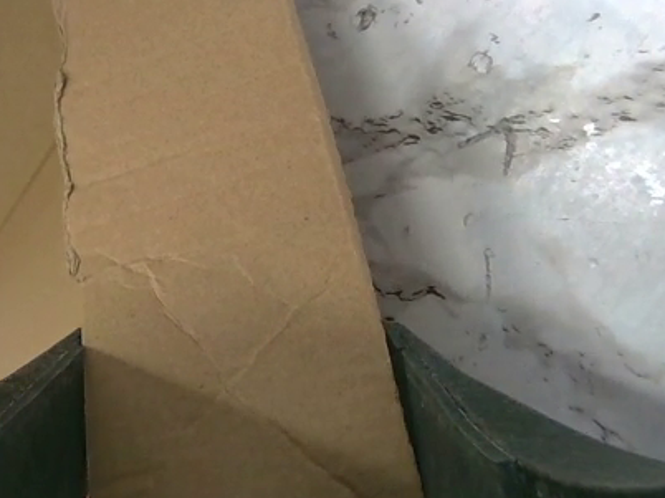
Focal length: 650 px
Seen from the wrist camera, the box @ column 71, row 136 is offset from the fingertips by 4.1 centimetres left.
Counting only the direction the gripper points, the box @ column 71, row 136 is ahead of the jaw tips by 3.7 centimetres.
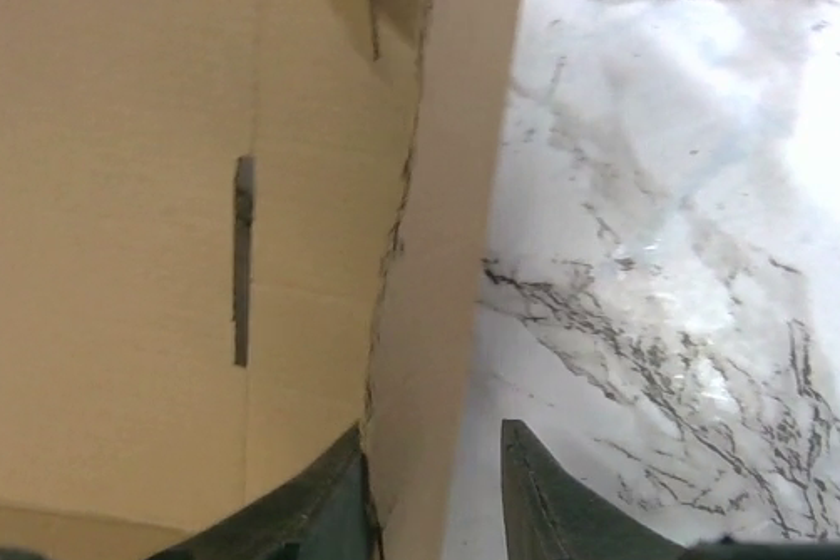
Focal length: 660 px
Seen from the wrist camera, the cardboard @ column 179, row 144 is offset from the fingertips by 7.4 centimetres left.
Counting only the direction the gripper points, the cardboard @ column 179, row 144 is ahead of the jaw tips by 8.2 centimetres.
